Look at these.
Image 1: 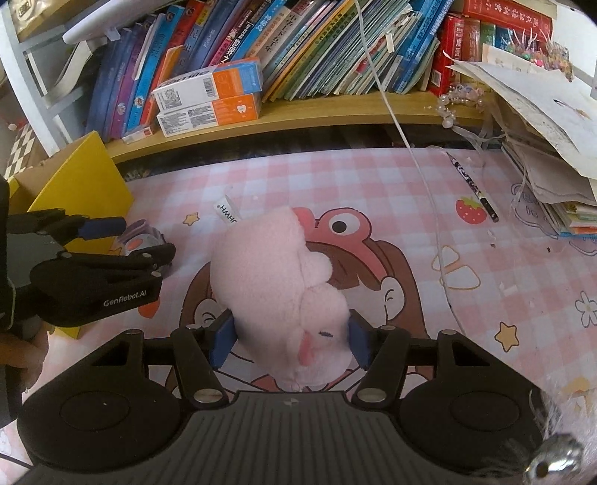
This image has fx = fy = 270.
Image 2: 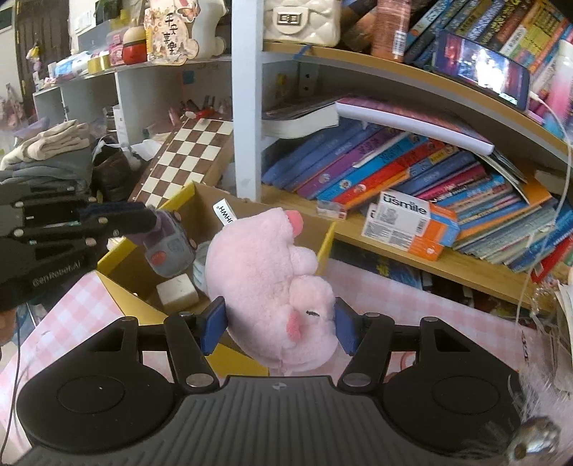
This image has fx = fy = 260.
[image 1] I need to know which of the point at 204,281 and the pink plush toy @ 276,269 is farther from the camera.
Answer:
The point at 204,281.
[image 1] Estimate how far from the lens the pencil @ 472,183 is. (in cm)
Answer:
26.4 centimeters.
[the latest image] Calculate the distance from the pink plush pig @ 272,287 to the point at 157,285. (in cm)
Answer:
29.3 centimeters.
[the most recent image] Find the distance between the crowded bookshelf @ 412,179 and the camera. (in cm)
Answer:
40.2 centimeters.
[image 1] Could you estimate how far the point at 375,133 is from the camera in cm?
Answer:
46.1 centimeters.
